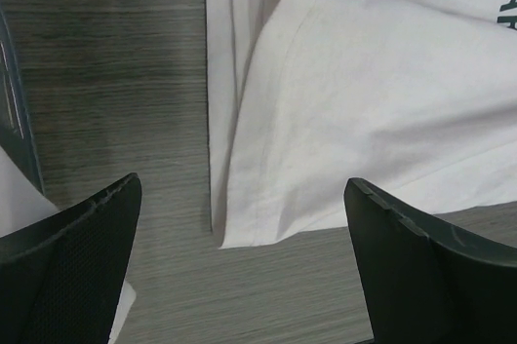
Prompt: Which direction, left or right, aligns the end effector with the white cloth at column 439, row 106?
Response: right

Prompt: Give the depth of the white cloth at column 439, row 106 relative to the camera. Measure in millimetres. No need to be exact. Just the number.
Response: 255

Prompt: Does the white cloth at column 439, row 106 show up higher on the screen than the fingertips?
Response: yes

